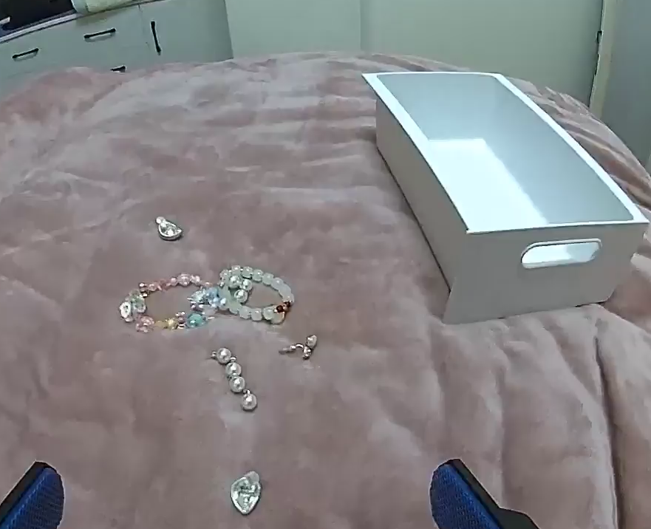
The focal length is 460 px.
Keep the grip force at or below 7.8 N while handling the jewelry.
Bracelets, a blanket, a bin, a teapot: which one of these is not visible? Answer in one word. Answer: Teapot
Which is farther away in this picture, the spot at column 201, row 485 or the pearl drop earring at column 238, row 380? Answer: the pearl drop earring at column 238, row 380
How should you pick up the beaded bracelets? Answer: Gently, without pulling or snagging them.
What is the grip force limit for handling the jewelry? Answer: 7.8 N
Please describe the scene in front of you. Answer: Several pieces of jewelry, including beaded bracelets and pearl-like pieces, are spread out on a soft, pinkish blanket. An open white bin with a handle slot sits to the right. Pale cabinets with dark handles are in the background.
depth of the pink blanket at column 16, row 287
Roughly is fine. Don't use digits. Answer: thirty-seven centimetres
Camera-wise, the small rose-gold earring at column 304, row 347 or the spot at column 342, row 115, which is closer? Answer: the small rose-gold earring at column 304, row 347
